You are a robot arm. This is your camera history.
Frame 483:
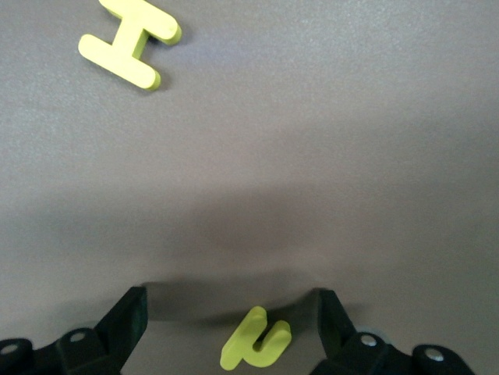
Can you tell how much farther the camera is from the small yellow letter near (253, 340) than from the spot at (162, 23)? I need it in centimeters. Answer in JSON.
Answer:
{"result_cm": 2.9}
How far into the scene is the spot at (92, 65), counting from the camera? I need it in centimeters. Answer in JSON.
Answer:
{"result_cm": 12.1}
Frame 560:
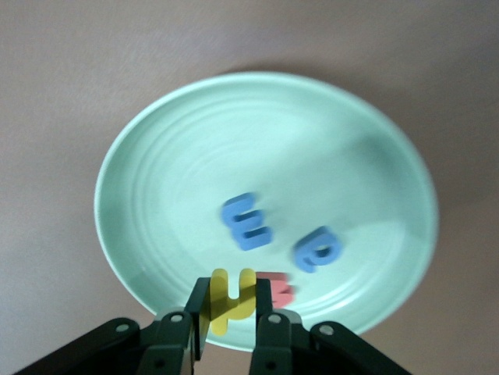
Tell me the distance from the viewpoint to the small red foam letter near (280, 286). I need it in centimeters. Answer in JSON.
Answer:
{"result_cm": 21.7}
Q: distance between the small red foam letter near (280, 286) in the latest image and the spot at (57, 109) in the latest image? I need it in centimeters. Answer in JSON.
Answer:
{"result_cm": 18.7}
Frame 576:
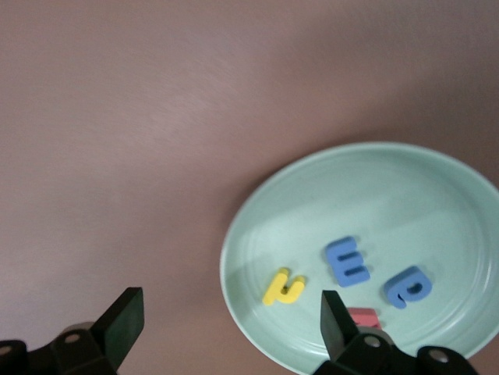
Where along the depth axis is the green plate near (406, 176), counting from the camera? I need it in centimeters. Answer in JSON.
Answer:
{"result_cm": 19.9}
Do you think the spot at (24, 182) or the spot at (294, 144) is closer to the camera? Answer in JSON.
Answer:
{"result": "spot at (294, 144)"}
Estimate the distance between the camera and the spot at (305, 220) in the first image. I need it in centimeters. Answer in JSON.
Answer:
{"result_cm": 13.4}
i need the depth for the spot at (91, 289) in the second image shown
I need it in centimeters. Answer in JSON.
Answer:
{"result_cm": 25.7}
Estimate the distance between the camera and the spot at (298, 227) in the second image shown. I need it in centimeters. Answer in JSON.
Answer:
{"result_cm": 19.8}
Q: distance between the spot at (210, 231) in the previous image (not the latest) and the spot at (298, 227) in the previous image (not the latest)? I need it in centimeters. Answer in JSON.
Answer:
{"result_cm": 6.0}
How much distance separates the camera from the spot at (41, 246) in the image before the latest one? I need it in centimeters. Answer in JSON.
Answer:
{"result_cm": 23.8}
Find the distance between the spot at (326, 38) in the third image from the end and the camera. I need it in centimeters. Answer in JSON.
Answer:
{"result_cm": 11.8}
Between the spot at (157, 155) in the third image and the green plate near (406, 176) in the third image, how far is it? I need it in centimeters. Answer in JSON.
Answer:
{"result_cm": 17.5}
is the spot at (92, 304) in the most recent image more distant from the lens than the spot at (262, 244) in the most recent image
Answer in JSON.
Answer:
{"result": true}
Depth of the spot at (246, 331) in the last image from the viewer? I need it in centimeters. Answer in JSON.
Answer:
{"result_cm": 23.8}
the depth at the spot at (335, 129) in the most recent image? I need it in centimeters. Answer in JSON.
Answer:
{"result_cm": 20.1}
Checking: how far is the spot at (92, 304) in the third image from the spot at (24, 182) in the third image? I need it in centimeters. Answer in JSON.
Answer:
{"result_cm": 12.7}
